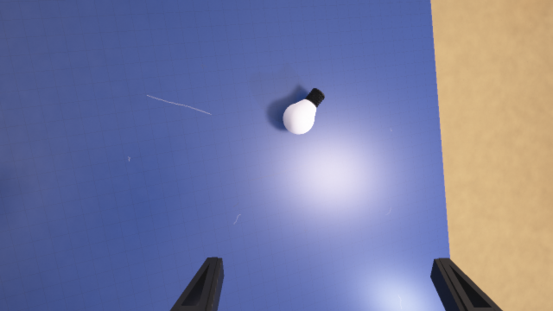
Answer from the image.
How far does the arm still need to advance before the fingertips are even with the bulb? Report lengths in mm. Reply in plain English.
Still 186 mm.
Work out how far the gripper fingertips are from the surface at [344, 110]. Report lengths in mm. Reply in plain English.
roughly 234 mm
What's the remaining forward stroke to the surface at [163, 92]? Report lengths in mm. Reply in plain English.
174 mm forward.
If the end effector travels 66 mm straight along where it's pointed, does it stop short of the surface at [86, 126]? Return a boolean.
True
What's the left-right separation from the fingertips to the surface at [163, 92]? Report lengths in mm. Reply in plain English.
Estimate: 115 mm left.
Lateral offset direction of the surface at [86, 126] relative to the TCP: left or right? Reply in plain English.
Confirmed: left.
